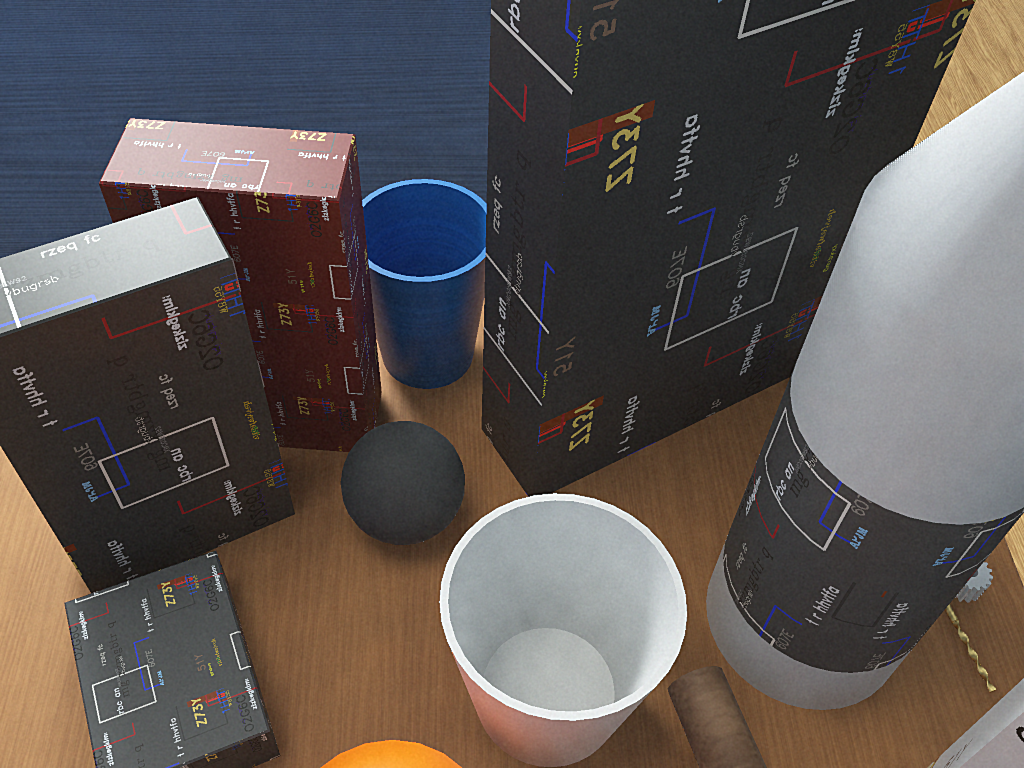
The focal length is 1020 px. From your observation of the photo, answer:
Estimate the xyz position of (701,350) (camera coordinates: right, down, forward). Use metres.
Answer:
(0.089, -0.016, 0.479)

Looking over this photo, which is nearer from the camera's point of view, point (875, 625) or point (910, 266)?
point (910, 266)

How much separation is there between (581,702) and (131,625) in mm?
190

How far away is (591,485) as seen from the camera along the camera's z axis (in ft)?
1.664

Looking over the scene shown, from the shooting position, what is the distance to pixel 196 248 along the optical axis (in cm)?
35.9

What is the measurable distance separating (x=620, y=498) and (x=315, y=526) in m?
0.148

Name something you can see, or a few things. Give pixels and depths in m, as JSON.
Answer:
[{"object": "box", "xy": [169, 672], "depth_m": 0.409}]

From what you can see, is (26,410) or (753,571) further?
(753,571)

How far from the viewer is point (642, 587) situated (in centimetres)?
40.1

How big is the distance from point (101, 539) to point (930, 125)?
206.2 centimetres

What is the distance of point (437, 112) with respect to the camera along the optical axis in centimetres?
86.6

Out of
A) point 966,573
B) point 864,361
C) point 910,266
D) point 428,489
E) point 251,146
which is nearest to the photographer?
point 910,266

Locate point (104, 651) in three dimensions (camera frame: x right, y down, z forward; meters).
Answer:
(-0.165, 0.108, 0.413)

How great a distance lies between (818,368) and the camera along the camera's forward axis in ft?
1.050

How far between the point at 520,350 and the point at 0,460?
10.60 inches

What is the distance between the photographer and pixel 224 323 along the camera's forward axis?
37.7cm

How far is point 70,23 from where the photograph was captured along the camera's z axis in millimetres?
788

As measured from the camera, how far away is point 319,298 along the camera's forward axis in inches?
16.76
